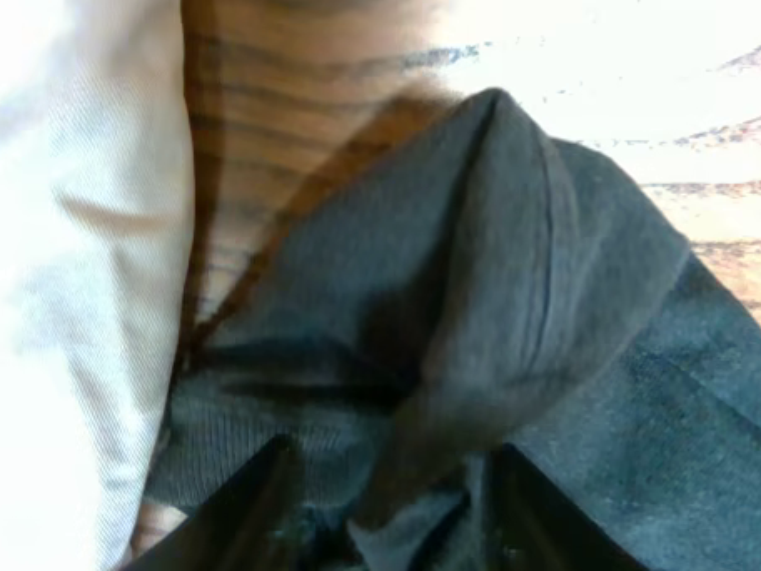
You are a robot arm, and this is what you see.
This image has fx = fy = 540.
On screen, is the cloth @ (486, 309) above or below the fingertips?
above

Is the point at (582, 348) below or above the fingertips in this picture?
above

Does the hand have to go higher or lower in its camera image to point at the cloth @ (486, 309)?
up

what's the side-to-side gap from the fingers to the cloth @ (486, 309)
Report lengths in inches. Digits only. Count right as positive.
+0.6

